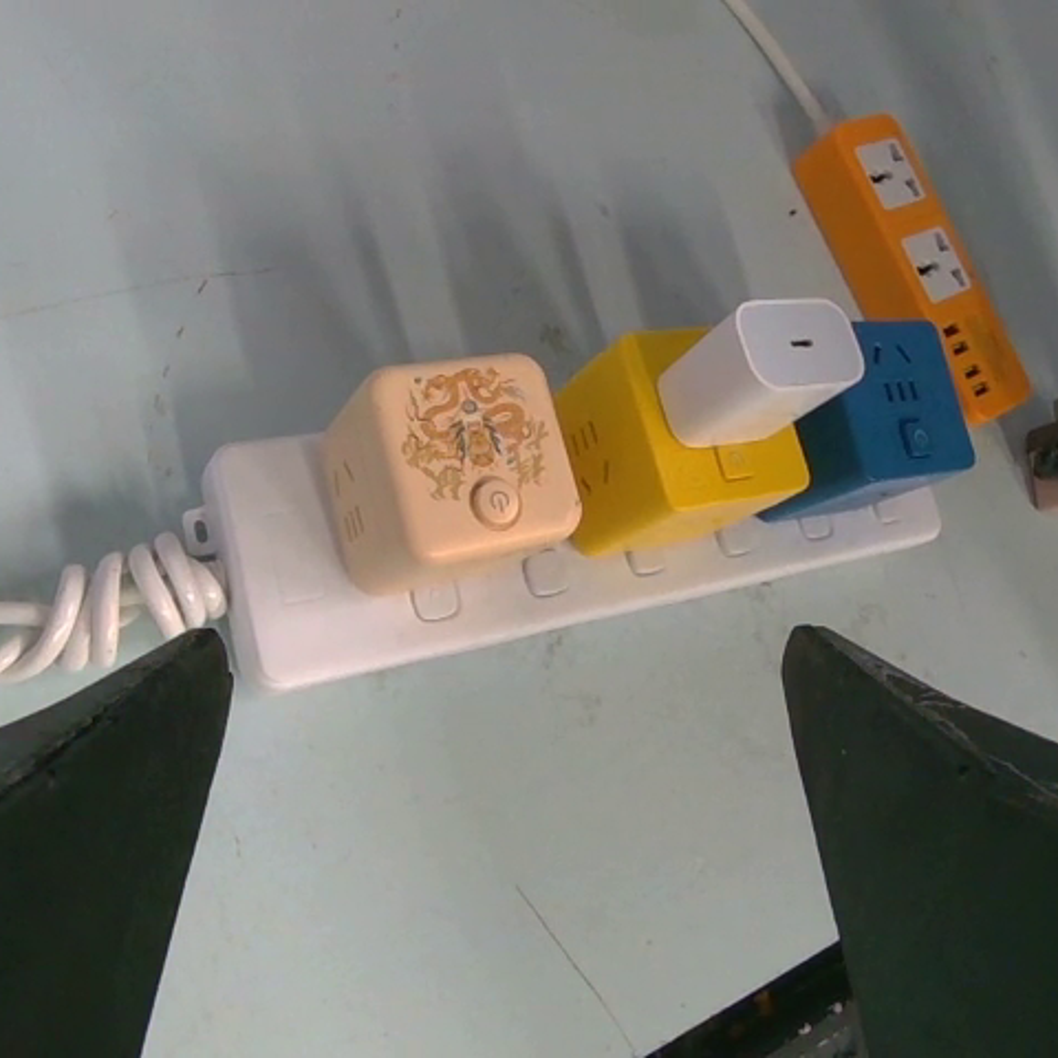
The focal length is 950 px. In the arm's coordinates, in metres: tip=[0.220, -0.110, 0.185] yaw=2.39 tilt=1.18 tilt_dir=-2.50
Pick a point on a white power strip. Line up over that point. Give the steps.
White power strip: pixel (322, 633)
Spot straight below the gripper: (290, 718)
Error right in the image ~ 0.002 m
Error up in the image ~ 0.024 m
Image right, in the arm's axes = (cos(yaw), sin(yaw)) = (cos(2.39), sin(2.39)) = (-0.731, 0.683)
Image up, in the arm's axes = (-sin(yaw), cos(yaw)) = (-0.683, -0.731)
Move = error right * image right + error up * image up = 0.002 * (-0.731, 0.683) + 0.024 * (-0.683, -0.731) = (-0.018, -0.016) m
Goal = tip + move = (0.220, -0.110) + (-0.018, -0.016) = (0.202, -0.126) m
Distance to move = sqrt((-0.018)**2 + (-0.016)**2) = 0.024 m
Lined up before moving (within 0.02 m)? 0.024 >= 0.02, so no
